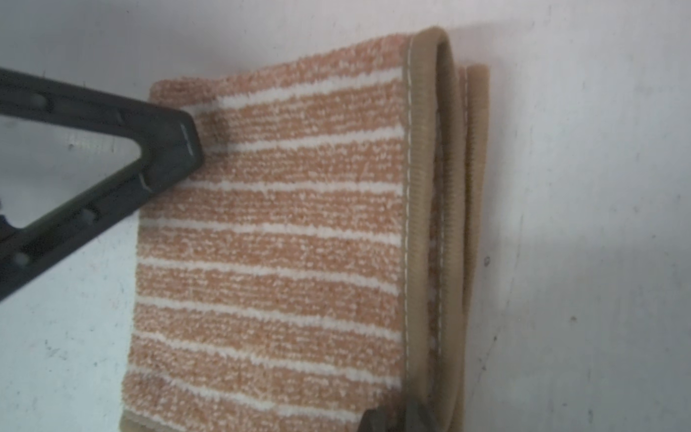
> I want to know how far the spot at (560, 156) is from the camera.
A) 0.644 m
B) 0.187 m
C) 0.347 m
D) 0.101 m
D
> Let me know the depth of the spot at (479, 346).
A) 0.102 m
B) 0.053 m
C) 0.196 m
A
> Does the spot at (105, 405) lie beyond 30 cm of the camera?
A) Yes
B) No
B
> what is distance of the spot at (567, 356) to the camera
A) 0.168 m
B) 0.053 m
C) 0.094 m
C
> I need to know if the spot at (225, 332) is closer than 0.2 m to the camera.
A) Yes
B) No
A
